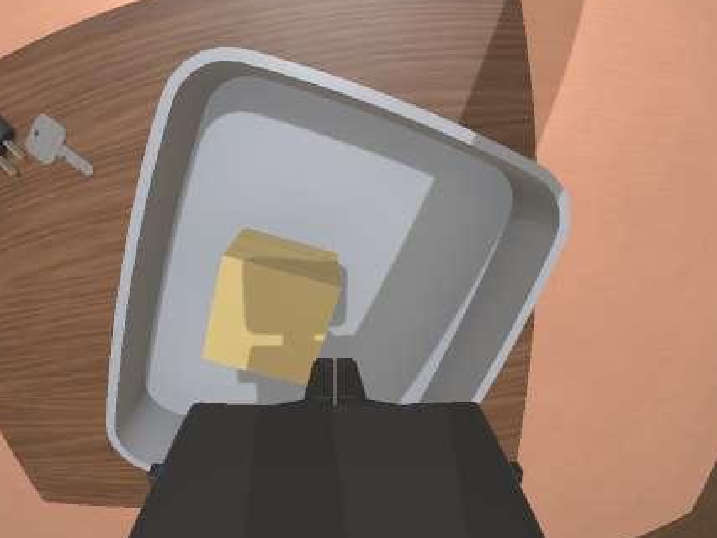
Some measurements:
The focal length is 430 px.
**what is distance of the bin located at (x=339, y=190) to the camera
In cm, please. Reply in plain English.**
From the lens, the bin located at (x=339, y=190) is about 23.7 cm away.

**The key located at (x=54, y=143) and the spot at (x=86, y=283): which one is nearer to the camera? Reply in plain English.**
For the key located at (x=54, y=143) versus the spot at (x=86, y=283), closer to the camera is the key located at (x=54, y=143).

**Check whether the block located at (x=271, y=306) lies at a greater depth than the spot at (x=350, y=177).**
no

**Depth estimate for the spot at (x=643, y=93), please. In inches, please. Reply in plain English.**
The camera sees the spot at (x=643, y=93) at a depth of 9.2 in.

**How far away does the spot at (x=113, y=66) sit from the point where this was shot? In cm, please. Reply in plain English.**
Relative to the camera, the spot at (x=113, y=66) sits at a depth of 20.4 cm.

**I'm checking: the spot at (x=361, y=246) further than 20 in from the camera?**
no

